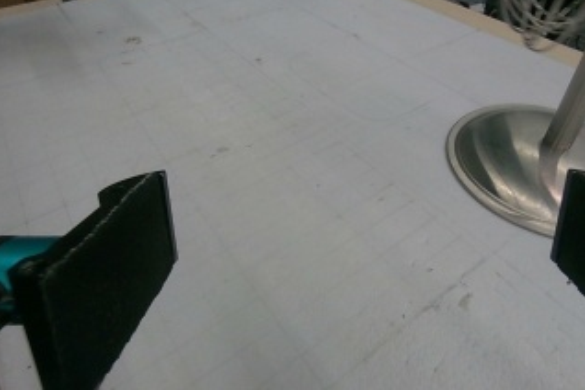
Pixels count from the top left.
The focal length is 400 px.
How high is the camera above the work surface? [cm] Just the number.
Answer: 19.4
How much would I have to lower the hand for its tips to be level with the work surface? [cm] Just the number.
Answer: 11.4
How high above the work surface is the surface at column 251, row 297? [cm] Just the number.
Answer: 0.0
